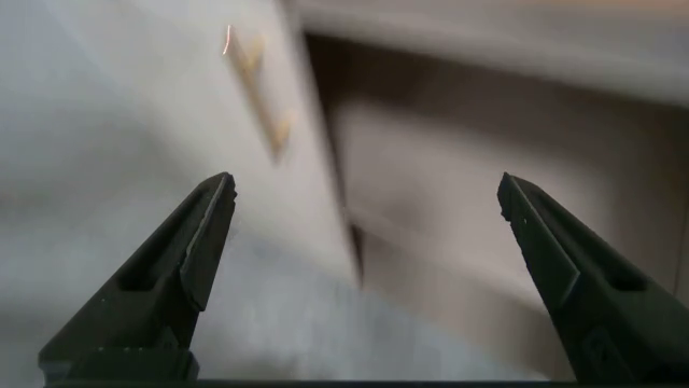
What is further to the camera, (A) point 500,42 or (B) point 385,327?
(B) point 385,327

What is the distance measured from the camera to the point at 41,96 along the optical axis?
490mm

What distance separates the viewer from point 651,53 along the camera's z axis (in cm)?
15.6

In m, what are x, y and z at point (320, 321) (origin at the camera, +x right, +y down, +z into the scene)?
(-0.052, 0.290, 0.801)

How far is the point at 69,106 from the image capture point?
0.522 metres

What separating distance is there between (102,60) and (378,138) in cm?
41.1

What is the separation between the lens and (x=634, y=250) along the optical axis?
1.338 ft

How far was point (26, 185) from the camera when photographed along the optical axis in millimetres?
528

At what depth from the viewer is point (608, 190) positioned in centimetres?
45.5

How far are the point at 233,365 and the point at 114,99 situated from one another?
0.601 m

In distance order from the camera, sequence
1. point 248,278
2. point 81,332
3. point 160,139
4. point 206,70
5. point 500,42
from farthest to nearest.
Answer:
point 248,278 → point 160,139 → point 206,70 → point 500,42 → point 81,332

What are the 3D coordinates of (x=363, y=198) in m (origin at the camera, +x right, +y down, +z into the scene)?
(0.029, 0.008, 0.519)

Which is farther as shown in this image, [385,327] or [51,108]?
[385,327]

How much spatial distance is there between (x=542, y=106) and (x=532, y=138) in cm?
6.9

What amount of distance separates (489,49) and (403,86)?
1.429 feet

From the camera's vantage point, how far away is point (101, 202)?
0.626 m

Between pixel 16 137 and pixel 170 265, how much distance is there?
1.937 feet

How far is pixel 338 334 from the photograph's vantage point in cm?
77.7

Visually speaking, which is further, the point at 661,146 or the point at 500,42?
the point at 661,146

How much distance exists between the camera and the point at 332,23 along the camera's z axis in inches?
9.15

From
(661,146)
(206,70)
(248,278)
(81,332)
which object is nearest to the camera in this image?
(81,332)

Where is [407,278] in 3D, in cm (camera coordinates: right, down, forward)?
(12.5, 16.6, 69.2)

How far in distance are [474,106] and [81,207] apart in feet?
2.235
